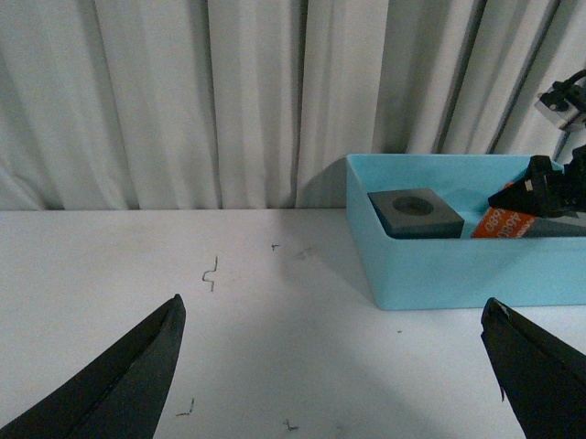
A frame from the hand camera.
gripper has to go left to reach the blue box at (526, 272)? True or false? false
Distance the end effector must still advance to draw level with the blue box? approx. 23.1 centimetres
